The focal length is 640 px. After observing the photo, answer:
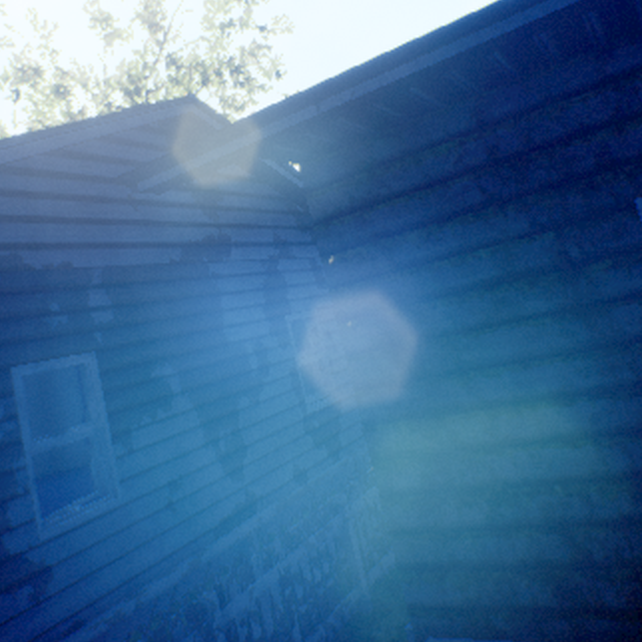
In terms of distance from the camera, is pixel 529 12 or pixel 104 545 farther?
pixel 104 545

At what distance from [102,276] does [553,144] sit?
5163mm

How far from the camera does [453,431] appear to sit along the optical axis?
447cm

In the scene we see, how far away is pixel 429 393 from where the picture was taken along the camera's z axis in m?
4.51

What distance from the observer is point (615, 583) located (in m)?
4.12

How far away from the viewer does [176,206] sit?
856 centimetres

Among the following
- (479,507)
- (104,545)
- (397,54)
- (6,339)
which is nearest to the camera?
(397,54)

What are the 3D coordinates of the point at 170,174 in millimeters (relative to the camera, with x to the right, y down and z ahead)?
(-940, -921, 3827)

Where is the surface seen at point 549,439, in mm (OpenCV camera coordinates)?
(1392, 695, 4185)

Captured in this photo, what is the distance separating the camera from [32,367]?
6.21 meters

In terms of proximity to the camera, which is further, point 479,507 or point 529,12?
point 479,507

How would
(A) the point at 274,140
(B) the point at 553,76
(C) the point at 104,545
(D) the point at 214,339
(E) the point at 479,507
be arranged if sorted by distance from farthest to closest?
(D) the point at 214,339, (C) the point at 104,545, (E) the point at 479,507, (B) the point at 553,76, (A) the point at 274,140

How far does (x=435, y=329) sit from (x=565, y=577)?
1647 millimetres

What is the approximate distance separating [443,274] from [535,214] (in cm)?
70

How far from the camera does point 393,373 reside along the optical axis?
4620mm

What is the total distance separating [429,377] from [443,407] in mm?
212

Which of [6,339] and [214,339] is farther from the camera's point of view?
[214,339]

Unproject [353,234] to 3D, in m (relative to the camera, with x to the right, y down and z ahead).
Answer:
(0.23, -0.65, 4.63)

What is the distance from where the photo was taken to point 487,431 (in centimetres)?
436

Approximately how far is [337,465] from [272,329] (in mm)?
2453

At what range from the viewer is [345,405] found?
37.8ft

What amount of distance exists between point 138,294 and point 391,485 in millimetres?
4242

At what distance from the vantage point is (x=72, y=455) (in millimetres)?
17499
